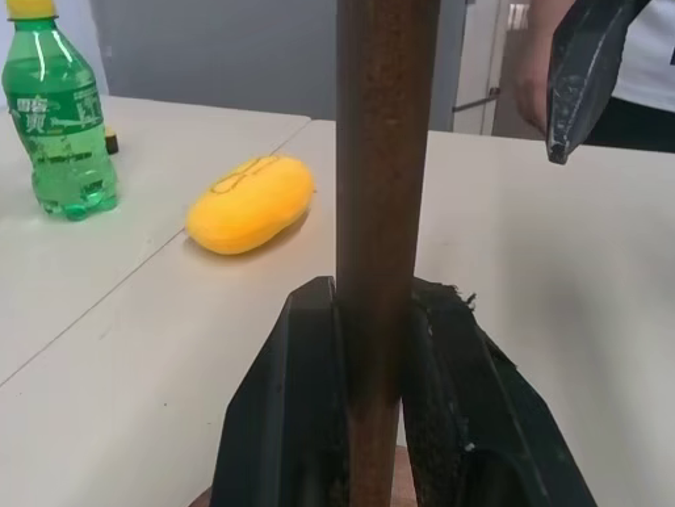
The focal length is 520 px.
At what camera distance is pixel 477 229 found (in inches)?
15.22

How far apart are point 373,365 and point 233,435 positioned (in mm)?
29

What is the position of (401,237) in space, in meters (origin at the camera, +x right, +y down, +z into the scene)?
(0.009, -0.002, 0.074)

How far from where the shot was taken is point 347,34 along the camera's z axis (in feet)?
0.22

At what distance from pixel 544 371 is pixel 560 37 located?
0.17m

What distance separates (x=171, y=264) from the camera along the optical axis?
13.55 inches

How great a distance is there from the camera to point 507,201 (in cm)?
42.6

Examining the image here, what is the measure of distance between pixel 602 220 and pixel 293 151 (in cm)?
28.2

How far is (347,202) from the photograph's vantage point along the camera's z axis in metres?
0.07

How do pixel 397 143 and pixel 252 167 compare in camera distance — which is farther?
pixel 252 167

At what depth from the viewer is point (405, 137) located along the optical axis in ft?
0.23

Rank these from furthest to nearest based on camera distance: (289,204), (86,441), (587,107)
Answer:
(289,204), (86,441), (587,107)

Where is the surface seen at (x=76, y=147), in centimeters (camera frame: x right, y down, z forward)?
(-18.8, -7.6, 36.5)

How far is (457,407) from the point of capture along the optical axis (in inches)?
2.51

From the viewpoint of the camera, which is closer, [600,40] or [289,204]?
[600,40]

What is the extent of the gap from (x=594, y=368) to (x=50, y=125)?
36.9 centimetres

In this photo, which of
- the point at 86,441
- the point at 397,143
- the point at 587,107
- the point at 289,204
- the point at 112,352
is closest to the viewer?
the point at 397,143

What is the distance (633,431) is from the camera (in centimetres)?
23.2

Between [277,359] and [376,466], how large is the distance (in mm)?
36

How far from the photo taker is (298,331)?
0.252ft

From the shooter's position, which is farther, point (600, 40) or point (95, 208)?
point (95, 208)

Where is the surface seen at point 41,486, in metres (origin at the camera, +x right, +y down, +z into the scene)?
(-0.121, 0.095, 0.206)
